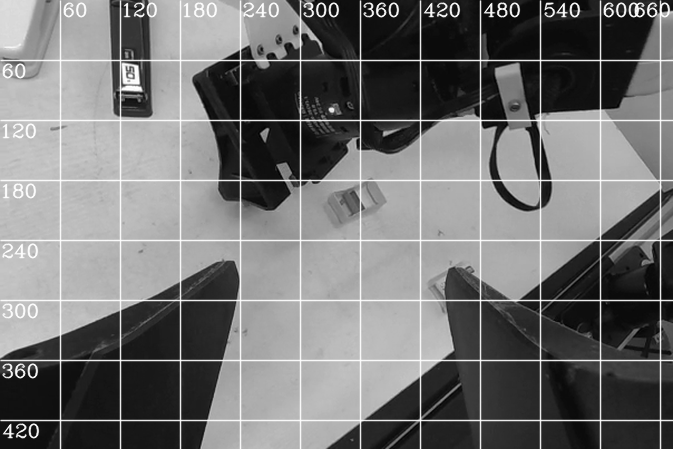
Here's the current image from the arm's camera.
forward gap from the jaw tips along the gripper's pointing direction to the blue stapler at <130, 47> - 28 centimetres
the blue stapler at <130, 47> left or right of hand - Left
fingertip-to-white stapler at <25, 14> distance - 39 centimetres
